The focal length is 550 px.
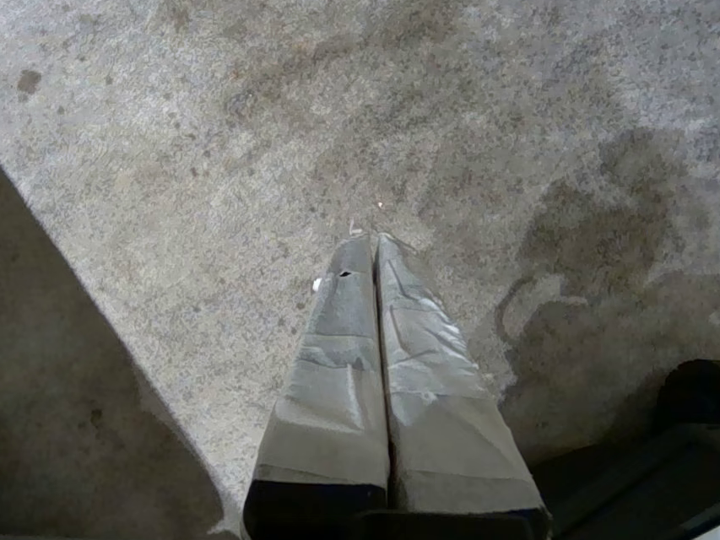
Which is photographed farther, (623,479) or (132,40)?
(132,40)

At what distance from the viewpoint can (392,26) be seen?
485 mm

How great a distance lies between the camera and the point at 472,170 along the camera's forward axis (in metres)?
0.51

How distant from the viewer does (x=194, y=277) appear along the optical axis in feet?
1.68

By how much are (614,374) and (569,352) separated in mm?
51

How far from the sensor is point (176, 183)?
1.635 ft

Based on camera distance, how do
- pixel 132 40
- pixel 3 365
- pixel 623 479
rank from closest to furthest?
pixel 623 479, pixel 132 40, pixel 3 365

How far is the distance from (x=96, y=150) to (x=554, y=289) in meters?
0.45

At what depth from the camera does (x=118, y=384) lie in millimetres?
527

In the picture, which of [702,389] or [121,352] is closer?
[702,389]

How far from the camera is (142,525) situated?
0.55 m

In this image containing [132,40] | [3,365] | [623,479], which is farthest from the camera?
[3,365]

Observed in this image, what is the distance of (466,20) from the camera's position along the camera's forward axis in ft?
1.60

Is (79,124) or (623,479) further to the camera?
(79,124)

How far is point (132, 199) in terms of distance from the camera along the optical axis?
0.50 metres

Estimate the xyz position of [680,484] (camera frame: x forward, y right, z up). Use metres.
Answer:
(0.326, 0.185, -0.125)

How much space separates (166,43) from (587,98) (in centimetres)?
37.9

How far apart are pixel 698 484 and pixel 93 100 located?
542mm

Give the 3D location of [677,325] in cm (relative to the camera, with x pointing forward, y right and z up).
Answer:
(54.0, 30.1, -5.3)

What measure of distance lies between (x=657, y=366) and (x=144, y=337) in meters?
0.50

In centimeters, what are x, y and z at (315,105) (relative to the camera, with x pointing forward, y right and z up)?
(49.3, -4.2, 14.8)

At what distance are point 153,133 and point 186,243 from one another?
0.345ft

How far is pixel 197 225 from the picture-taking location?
50.5 cm
